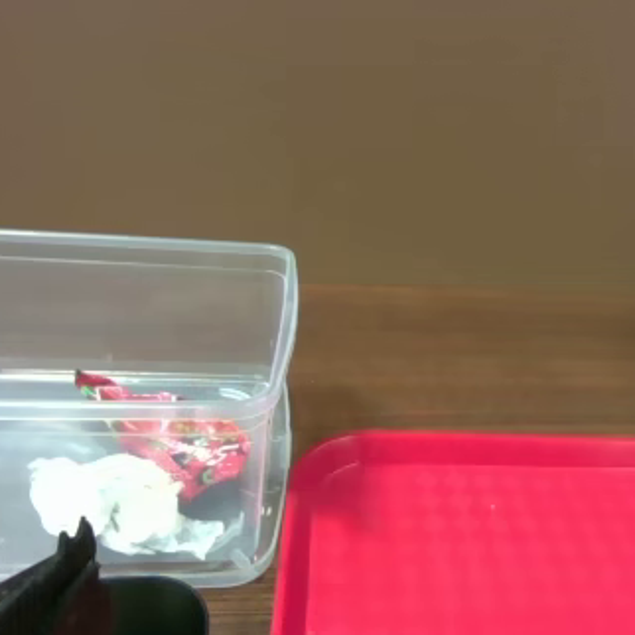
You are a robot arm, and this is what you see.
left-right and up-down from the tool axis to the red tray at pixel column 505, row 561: Right 0.047 metres, down 0.165 metres.
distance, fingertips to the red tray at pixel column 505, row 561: 0.246 metres.
